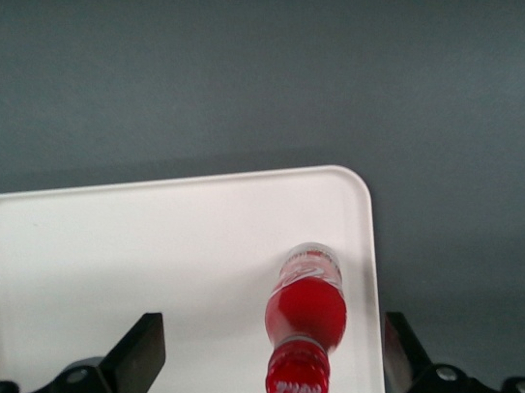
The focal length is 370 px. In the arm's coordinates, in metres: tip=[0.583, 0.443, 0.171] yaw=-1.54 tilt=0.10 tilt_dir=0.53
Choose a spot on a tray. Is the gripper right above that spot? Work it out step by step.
Tray: at (126, 260)
Spot straight below the gripper: (294, 241)
Gap right in the image ≈ -0.159 m
Gap up in the image ≈ -0.015 m
Image right, in the arm's axes = (cos(yaw), sin(yaw)) = (cos(-1.54), sin(-1.54)) = (0.031, -1.000)
Image up, in the arm's axes = (-sin(yaw), cos(yaw)) = (1.000, 0.031)
Move = gap right * image right + gap up * image up = -0.159 * (0.031, -1.000) + (-0.015) * (1.000, 0.031) = (-0.020, 0.159) m
Target = tip + move = (0.583, 0.443) + (-0.020, 0.159) = (0.563, 0.602) m
Distance to move = sqrt((-0.020)^2 + 0.159^2) = 0.160 m
Lined up (within 0.02 m)? 0.160 >= 0.02, so no
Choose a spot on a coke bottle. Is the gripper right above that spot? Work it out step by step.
Coke bottle: at (306, 330)
Spot straight below the gripper: (294, 241)
Gap right in the image ≈ 0.013 m
Gap up in the image ≈ -0.021 m
Image right, in the arm's axes = (cos(yaw), sin(yaw)) = (cos(-1.54), sin(-1.54)) = (0.031, -1.000)
Image up, in the arm's axes = (-sin(yaw), cos(yaw)) = (1.000, 0.031)
Move = gap right * image right + gap up * image up = 0.013 * (0.031, -1.000) + (-0.021) * (1.000, 0.031) = (-0.021, -0.014) m
Target = tip + move = (0.583, 0.443) + (-0.021, -0.014) = (0.562, 0.429) m
Distance to move = sqrt((-0.021)^2 + (-0.014)^2) = 0.025 m
Lined up (within 0.02 m)? 0.025 >= 0.02, so no
